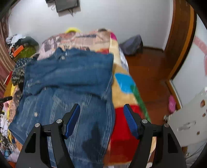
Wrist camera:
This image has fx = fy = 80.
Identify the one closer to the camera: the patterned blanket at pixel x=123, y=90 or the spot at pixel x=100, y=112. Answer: the spot at pixel x=100, y=112
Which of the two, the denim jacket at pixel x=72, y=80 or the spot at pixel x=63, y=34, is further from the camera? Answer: the spot at pixel x=63, y=34
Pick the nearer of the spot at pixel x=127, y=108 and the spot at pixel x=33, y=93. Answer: the spot at pixel x=127, y=108
